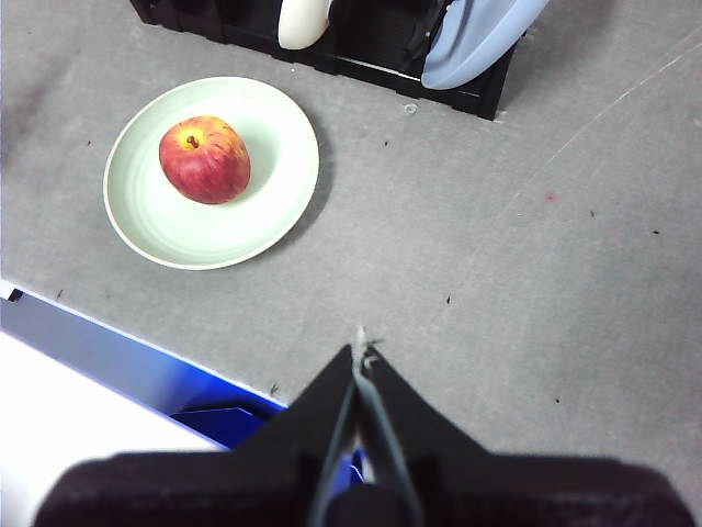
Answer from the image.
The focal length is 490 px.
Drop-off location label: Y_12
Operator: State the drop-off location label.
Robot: Y_12
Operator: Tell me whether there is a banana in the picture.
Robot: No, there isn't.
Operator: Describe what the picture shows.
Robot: A red and yellow apple sits on a pale green plate on a grey surface, with a black rack holding items at the top and a dark gripper at the bottom.
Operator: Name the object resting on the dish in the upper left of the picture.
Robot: It is a red and yellow apple.
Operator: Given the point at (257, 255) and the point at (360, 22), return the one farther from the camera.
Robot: The point at (360, 22).
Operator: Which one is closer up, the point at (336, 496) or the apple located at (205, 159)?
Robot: The point at (336, 496).
